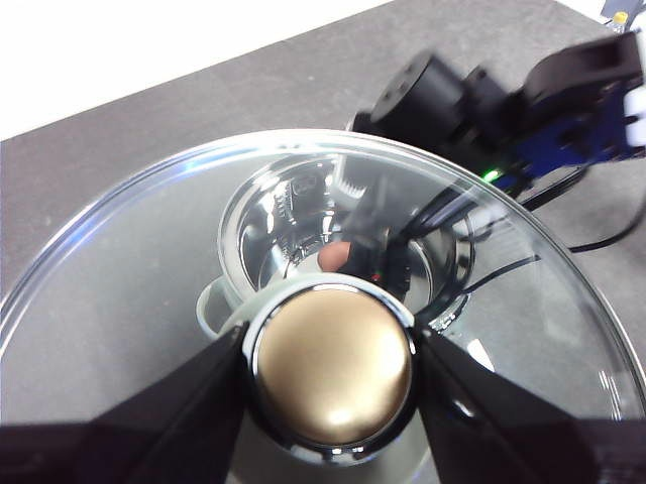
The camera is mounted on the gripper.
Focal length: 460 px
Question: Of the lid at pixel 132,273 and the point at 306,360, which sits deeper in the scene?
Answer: the lid at pixel 132,273

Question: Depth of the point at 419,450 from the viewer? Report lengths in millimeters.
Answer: 129mm

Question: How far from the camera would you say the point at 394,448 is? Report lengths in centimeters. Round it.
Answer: 12cm

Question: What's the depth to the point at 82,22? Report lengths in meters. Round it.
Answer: 0.64m

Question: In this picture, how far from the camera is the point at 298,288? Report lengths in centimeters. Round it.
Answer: 12cm

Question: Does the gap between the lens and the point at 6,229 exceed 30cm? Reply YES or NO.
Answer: YES

